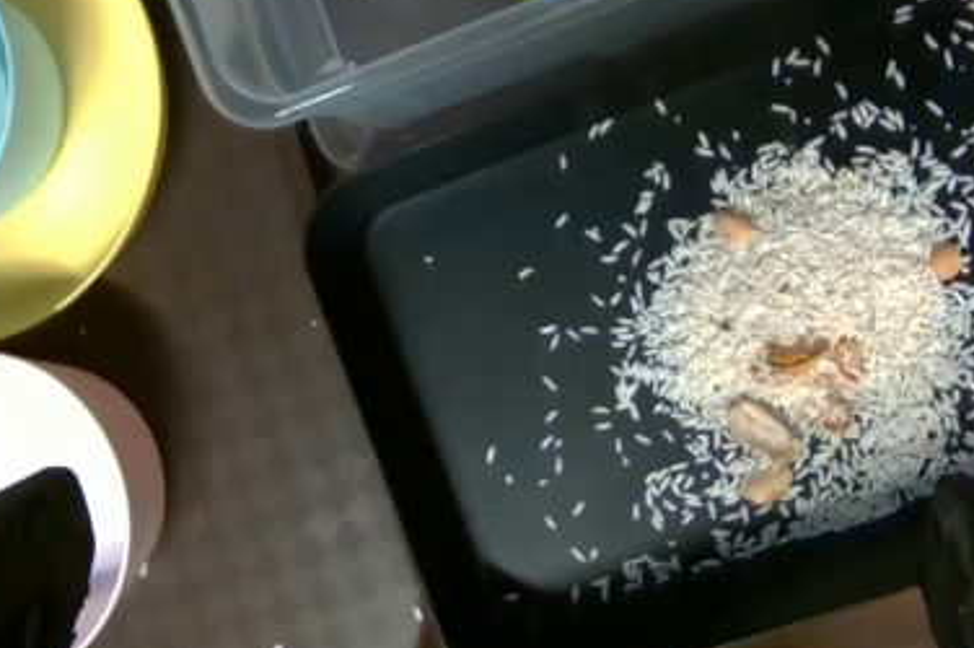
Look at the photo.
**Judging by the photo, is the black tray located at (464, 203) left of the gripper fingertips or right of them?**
left

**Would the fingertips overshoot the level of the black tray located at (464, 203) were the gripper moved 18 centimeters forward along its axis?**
Nope

